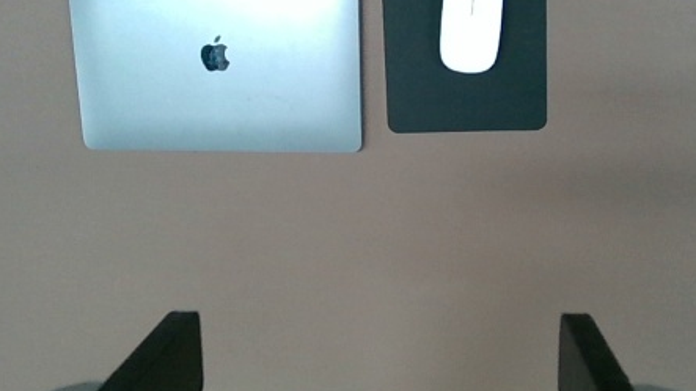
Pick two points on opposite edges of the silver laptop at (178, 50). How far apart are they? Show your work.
Actual size: about 30.6 cm
Edges: (74, 52), (358, 47)
Apparent size = sqrt((358 - 74)^2 + (52 - 47)^2) = 284 px
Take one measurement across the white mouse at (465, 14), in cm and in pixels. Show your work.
Actual size: about 5.9 cm
Edges: (441, 12), (501, 17)
Apparent size = sqrt((501 - 441)^2 + (17 - 12)^2) = 60 px
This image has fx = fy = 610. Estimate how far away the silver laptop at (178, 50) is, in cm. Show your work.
Depth = focal length * actual size / apparent size = 610 * 30.6 / 284 = 65.7 cm
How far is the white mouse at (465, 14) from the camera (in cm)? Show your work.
Depth = focal length * actual size / apparent size = 610 * 5.9 / 60 = 60.0 cm
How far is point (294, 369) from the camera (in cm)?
69.6
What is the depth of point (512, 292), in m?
0.664
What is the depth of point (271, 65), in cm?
62.9
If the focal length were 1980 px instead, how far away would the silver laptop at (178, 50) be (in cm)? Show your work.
Depth = focal length * actual size / apparent size = 1980 * 30.6 / 284 = 213.3 cm
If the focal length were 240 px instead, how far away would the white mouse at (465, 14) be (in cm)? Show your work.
Depth = focal length * actual size / apparent size = 240 * 5.9 / 60 = 23.6 cm
